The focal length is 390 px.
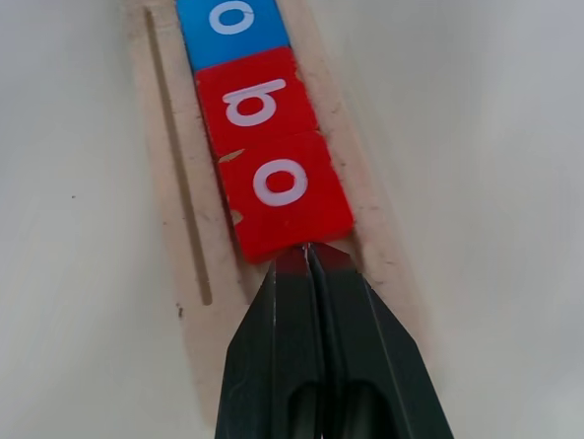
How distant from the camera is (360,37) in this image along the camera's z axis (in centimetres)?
13.0

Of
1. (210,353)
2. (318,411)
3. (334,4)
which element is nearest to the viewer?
(318,411)

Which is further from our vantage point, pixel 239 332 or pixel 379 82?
pixel 379 82

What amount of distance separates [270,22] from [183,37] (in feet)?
0.10

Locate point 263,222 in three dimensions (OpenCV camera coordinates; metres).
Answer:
(-0.007, 0.001, 0.100)

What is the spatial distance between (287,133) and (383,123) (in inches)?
1.26

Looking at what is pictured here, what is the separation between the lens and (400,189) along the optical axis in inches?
4.45

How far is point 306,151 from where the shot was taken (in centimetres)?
10.6

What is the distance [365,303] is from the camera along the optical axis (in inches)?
2.76

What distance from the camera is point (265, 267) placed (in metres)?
0.10

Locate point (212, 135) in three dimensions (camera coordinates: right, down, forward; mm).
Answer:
(-22, -24, 109)

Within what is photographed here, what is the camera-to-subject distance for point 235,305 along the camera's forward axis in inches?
3.90

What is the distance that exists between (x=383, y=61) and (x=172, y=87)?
2.69 inches

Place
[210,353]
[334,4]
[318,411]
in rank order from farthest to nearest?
[334,4] → [210,353] → [318,411]

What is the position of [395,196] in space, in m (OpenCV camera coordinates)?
(0.030, -0.007, 0.112)

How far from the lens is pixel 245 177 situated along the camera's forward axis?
10.5 centimetres

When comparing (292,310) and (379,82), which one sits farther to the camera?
(379,82)

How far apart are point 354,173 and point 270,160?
24 mm

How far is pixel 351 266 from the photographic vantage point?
0.09 meters

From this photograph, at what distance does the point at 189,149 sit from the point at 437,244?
3.00 inches

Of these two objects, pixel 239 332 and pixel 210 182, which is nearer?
pixel 239 332

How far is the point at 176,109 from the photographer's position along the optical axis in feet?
0.39

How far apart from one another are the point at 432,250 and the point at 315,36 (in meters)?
0.08
